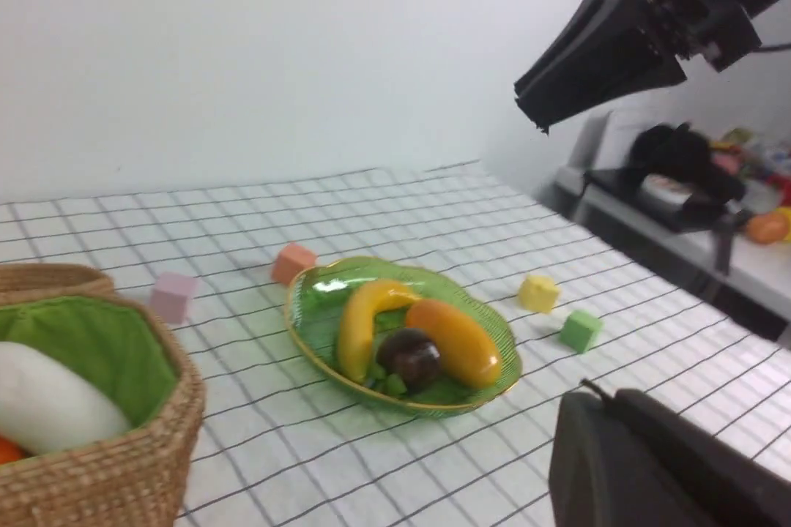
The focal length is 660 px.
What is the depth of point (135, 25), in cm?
74.2
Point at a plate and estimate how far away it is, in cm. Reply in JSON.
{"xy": [321, 288], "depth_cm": 71.7}
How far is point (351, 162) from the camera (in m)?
1.04
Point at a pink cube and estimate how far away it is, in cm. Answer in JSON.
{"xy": [175, 286], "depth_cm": 64.5}
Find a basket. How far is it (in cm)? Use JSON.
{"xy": [110, 484], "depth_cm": 34.7}
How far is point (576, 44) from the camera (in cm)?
34.4
